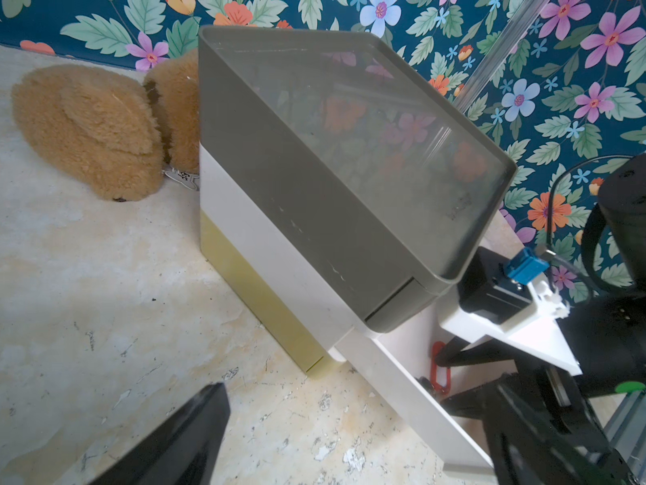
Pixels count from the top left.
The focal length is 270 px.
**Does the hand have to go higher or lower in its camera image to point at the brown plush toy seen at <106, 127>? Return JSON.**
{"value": "up"}

